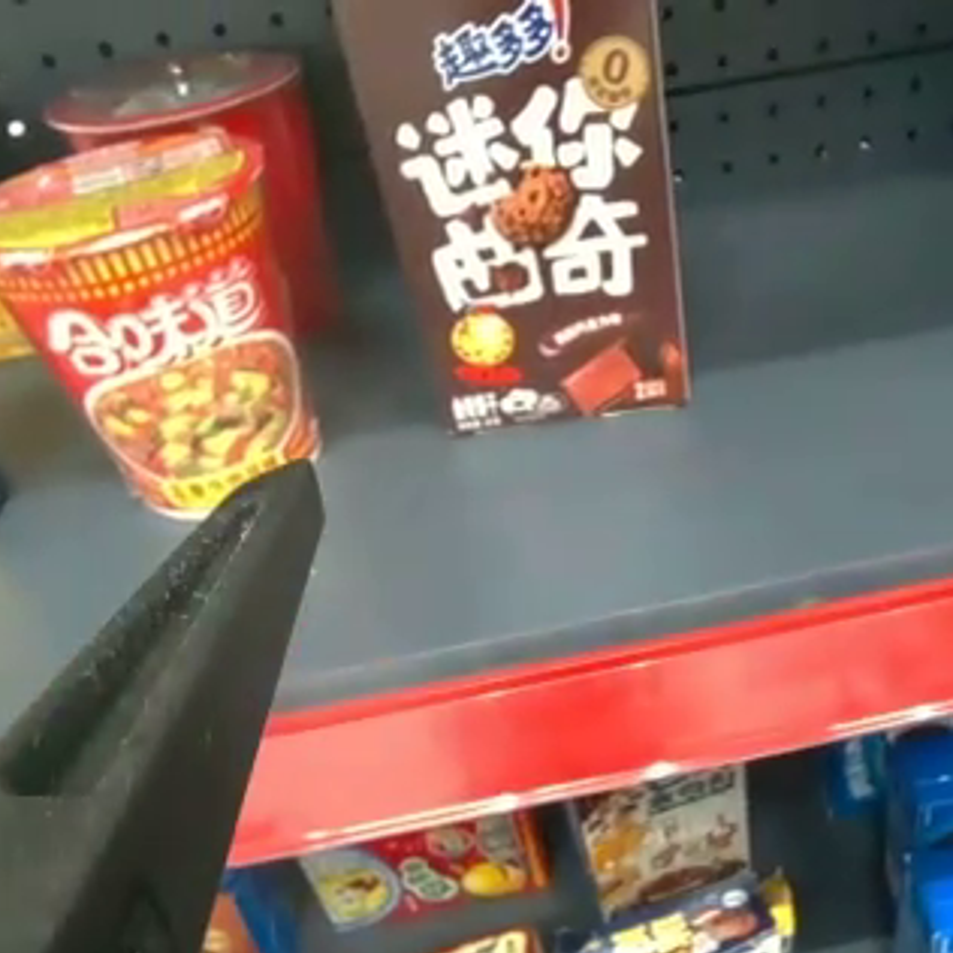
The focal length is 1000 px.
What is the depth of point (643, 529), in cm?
30.8
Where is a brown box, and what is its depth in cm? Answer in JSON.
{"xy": [505, 85], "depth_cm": 28.3}
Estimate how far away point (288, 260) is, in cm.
39.7
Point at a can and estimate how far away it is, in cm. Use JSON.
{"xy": [116, 242], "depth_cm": 26.7}
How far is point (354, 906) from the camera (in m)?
0.627
